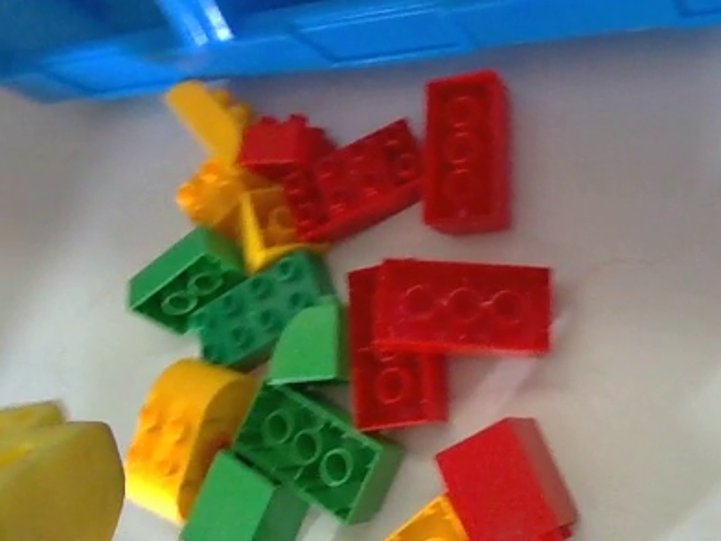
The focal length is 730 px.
> Check the distance from my fingertips to the red brick at (506, 492). Reply in plain English.
16.1 cm.
